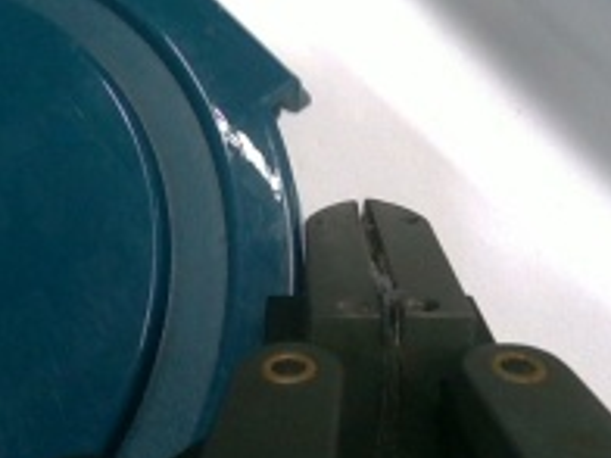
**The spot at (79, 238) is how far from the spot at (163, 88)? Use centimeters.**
~2.3 centimeters

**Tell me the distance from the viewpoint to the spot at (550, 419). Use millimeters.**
~62 millimeters

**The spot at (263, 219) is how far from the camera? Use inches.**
~3.4 inches

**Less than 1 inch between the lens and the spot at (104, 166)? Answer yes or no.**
No

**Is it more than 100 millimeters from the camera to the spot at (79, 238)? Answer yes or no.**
No

